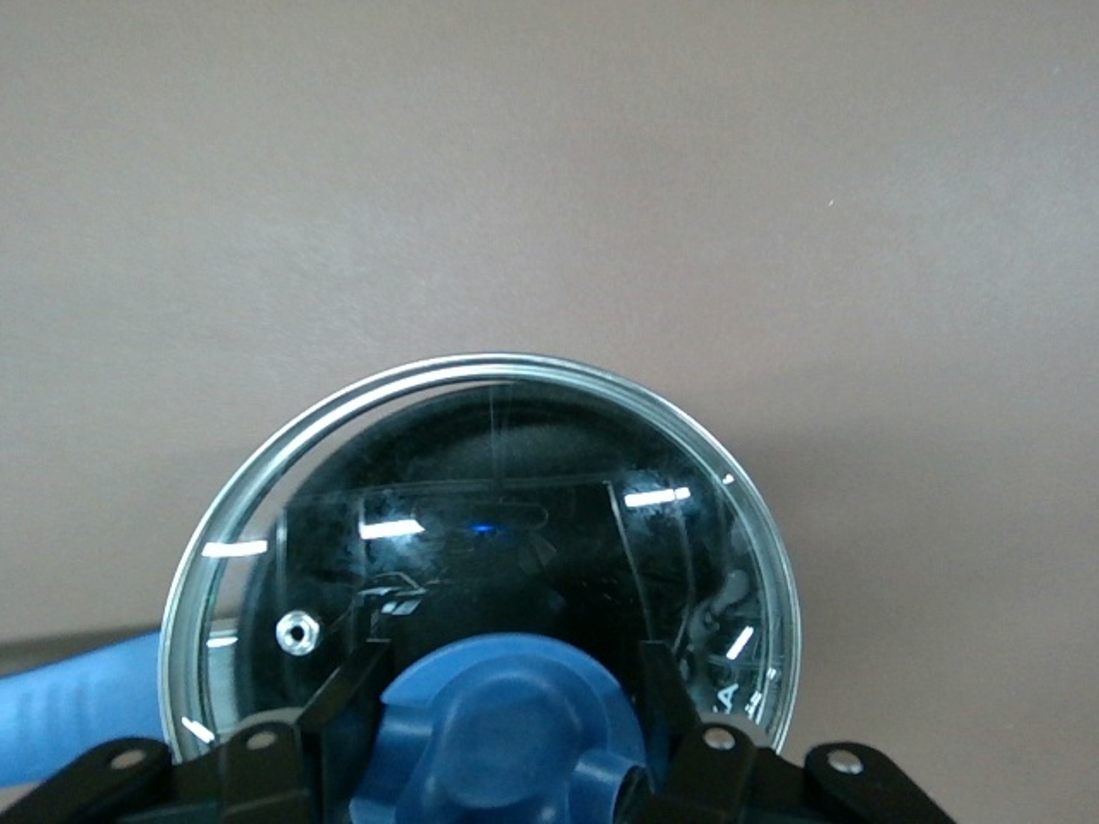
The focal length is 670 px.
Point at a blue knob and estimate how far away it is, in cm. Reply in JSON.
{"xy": [507, 730], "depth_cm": 12.6}
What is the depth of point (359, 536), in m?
0.170
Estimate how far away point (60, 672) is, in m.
0.195
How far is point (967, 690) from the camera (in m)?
0.305
